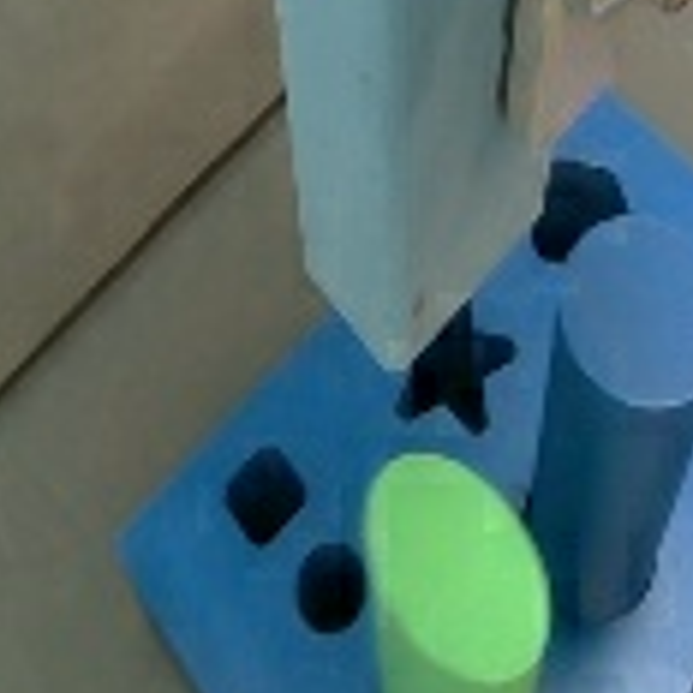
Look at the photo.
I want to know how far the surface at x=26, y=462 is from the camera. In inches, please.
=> It's about 15.1 inches away.
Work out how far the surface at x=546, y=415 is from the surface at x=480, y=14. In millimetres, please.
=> It's about 136 millimetres.
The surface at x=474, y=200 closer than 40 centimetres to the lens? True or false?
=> true
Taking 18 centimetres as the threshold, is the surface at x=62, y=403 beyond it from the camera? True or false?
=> true
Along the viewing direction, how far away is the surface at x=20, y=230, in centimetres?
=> 39.1 centimetres or so.
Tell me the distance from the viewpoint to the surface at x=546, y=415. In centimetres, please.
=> Estimated at 24.7 centimetres.
